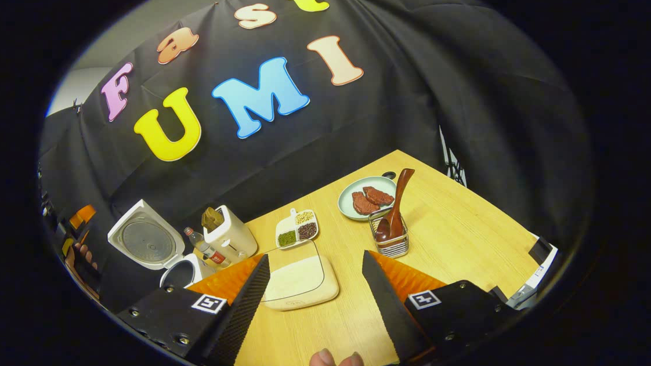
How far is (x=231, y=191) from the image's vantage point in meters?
0.743

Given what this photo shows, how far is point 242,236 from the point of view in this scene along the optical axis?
544 mm

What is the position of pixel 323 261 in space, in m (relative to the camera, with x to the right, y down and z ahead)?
(-0.002, 0.219, 0.420)

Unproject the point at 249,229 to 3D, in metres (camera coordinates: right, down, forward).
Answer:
(-0.313, 0.226, 0.711)

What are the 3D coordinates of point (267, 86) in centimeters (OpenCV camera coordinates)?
(-22.6, -43.9, 62.9)

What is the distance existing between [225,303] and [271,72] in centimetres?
81.0

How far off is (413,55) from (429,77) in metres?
0.129

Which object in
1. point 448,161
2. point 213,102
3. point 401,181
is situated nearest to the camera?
point 401,181

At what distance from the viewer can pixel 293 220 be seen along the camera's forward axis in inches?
25.44

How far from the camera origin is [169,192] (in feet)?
2.048

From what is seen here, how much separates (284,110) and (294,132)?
11.4 centimetres

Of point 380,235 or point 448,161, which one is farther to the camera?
point 448,161

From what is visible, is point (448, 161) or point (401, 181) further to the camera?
point (448, 161)

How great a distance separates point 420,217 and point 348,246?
0.213m

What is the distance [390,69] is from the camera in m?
0.666

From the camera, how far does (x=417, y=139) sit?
0.785m

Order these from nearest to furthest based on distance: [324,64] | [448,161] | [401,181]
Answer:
1. [401,181]
2. [324,64]
3. [448,161]

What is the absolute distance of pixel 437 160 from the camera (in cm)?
81.2

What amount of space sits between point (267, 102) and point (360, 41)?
1.822 ft

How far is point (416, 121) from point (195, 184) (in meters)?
1.043

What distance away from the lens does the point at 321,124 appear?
75.8 cm

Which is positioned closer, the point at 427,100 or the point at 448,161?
the point at 427,100

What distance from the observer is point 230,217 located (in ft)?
1.794
